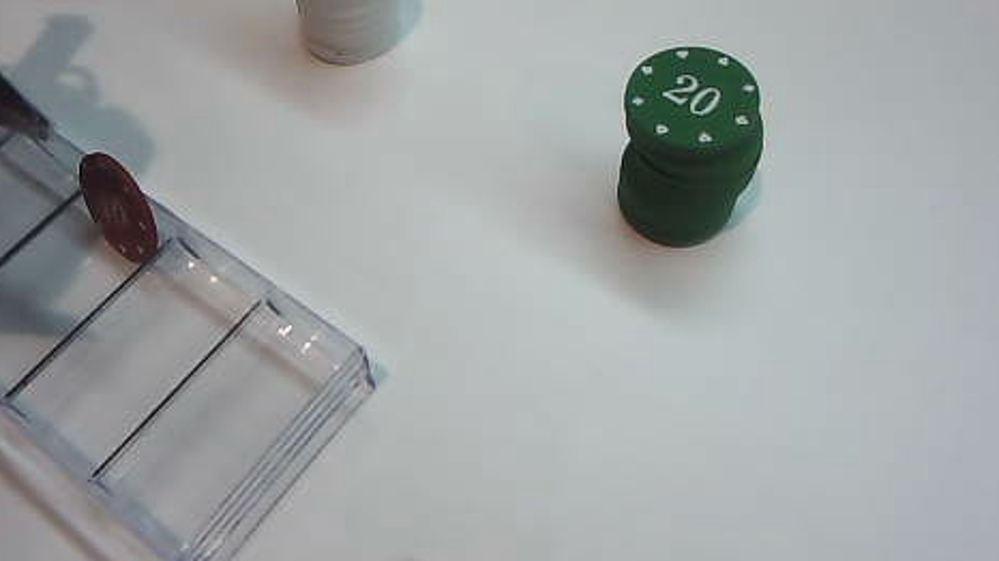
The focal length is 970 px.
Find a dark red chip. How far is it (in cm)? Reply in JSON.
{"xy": [112, 195], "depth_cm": 31.3}
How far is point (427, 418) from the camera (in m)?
0.293
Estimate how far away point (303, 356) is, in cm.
30.7
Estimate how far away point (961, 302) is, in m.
0.302
